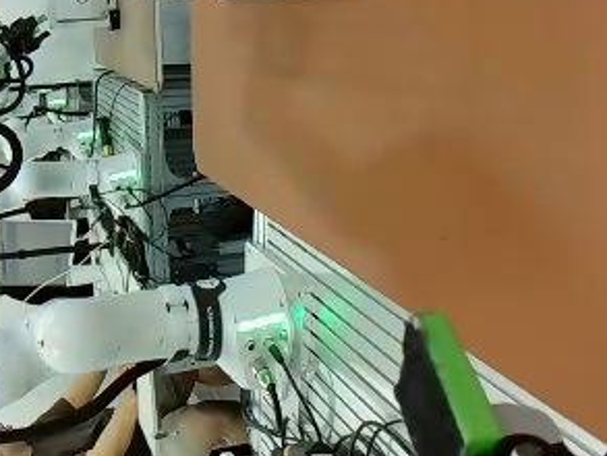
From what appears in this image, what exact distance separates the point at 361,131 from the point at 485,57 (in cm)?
21.2

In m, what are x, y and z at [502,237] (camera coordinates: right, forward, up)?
(0.149, 0.552, -0.009)

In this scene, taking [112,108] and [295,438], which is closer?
[295,438]

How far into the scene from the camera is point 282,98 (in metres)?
0.912

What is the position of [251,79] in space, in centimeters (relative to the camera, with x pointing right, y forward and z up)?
(-6.9, 100.7, 20.1)

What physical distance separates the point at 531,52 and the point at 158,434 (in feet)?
7.999

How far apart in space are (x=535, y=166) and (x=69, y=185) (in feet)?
6.122

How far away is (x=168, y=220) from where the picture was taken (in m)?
2.246

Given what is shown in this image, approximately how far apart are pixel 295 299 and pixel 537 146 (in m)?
0.675

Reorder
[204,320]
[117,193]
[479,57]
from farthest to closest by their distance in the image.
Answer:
[117,193] > [204,320] > [479,57]

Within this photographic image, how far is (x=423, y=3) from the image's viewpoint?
610 millimetres

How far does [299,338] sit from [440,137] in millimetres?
577

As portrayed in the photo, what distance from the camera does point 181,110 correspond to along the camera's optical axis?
2198mm

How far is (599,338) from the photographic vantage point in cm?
46.3

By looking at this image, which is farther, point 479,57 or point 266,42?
point 266,42

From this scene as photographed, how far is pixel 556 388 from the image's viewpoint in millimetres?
504

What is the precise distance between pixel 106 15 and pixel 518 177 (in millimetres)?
2273

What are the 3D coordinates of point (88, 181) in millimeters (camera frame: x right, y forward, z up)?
(-646, 2195, 136)

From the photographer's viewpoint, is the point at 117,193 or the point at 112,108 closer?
the point at 117,193

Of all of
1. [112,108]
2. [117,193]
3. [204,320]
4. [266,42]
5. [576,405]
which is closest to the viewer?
[576,405]

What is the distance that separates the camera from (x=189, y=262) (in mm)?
2380

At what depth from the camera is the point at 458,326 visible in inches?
24.09

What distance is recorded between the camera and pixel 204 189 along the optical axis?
2296 millimetres
